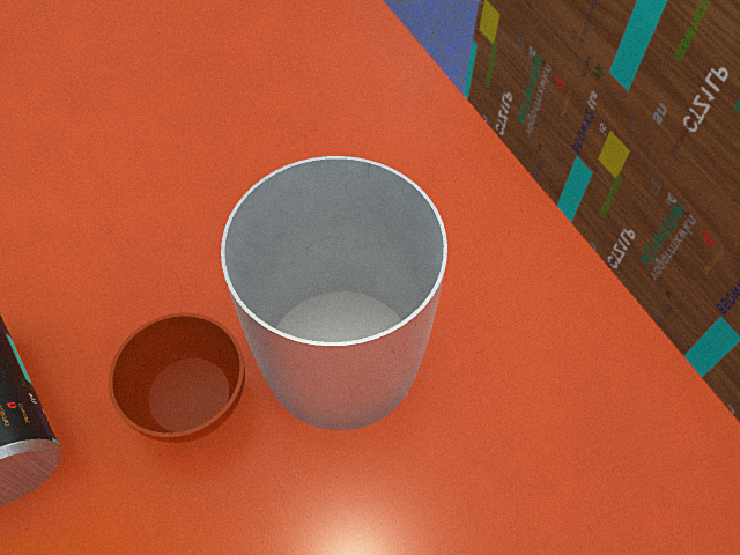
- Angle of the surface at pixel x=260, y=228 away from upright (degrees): 1
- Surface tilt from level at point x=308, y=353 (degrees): 90
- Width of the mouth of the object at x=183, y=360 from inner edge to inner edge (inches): 3.0
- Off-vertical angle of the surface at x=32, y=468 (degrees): 0
